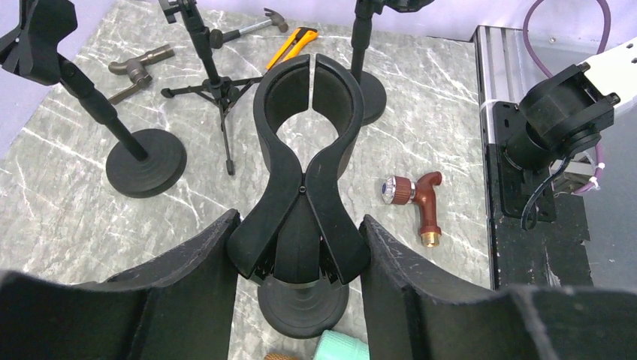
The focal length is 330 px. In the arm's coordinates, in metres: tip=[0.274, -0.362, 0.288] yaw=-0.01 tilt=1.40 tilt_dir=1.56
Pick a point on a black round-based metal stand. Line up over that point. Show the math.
Black round-based metal stand: pixel (303, 311)
Where the gripper would land: (304, 220)
Offset right in the image ≈ -0.012 m
Offset up in the image ≈ -0.006 m
Image right, in the arm's axes = (cos(yaw), sin(yaw)) = (cos(-0.01), sin(-0.01)) = (1.000, -0.010)
Image up, in the arm's axes = (-sin(yaw), cos(yaw)) = (0.010, 1.000)
Move = offset right × image right + offset up × image up = -0.012 × (1.000, -0.010) + (-0.006) × (0.010, 1.000) = (-0.012, -0.006) m
Target = tip + move = (0.274, -0.362) + (-0.012, -0.006) = (0.262, -0.368) m
Distance to move = √((-0.012)² + (-0.006)²) = 0.013 m
Already lined up (within 0.02 m)? 0.013 < 0.02, so yes
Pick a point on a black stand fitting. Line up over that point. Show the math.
Black stand fitting: pixel (146, 157)
Where the gripper would land: (304, 220)
Offset right in the image ≈ -0.237 m
Offset up in the image ≈ 0.193 m
Image right, in the arm's axes = (cos(yaw), sin(yaw)) = (cos(-0.01), sin(-0.01)) = (1.000, -0.010)
Image up, in the arm's axes = (-sin(yaw), cos(yaw)) = (0.010, 1.000)
Move = offset right × image right + offset up × image up = -0.237 × (1.000, -0.010) + 0.193 × (0.010, 1.000) = (-0.235, 0.195) m
Target = tip + move = (0.274, -0.362) + (-0.235, 0.195) = (0.039, -0.167) m
Distance to move = √((-0.235)² + 0.195²) = 0.305 m
Already lined up (within 0.02 m)? 0.305 ≥ 0.02, so no
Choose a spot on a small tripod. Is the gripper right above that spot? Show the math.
Small tripod: pixel (219, 86)
Where the gripper would land: (304, 220)
Offset right in the image ≈ -0.133 m
Offset up in the image ≈ 0.275 m
Image right, in the arm's axes = (cos(yaw), sin(yaw)) = (cos(-0.01), sin(-0.01)) = (1.000, -0.010)
Image up, in the arm's axes = (-sin(yaw), cos(yaw)) = (0.010, 1.000)
Move = offset right × image right + offset up × image up = -0.133 × (1.000, -0.010) + 0.275 × (0.010, 1.000) = (-0.130, 0.276) m
Target = tip + move = (0.274, -0.362) + (-0.130, 0.276) = (0.144, -0.086) m
Distance to move = √((-0.130)² + 0.276²) = 0.305 m
Lined up (within 0.02 m)? 0.305 ≥ 0.02, so no
